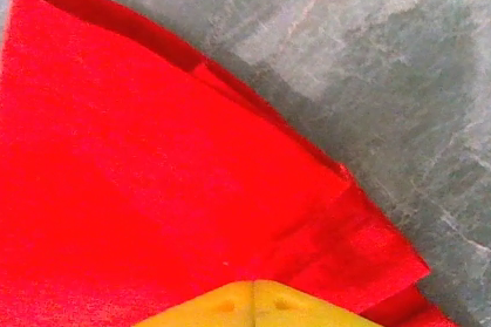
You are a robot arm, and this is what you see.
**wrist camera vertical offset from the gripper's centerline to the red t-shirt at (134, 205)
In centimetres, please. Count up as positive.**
+0.4

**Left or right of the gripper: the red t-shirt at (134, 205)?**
left

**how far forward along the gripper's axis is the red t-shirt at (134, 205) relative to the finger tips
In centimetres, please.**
2.9

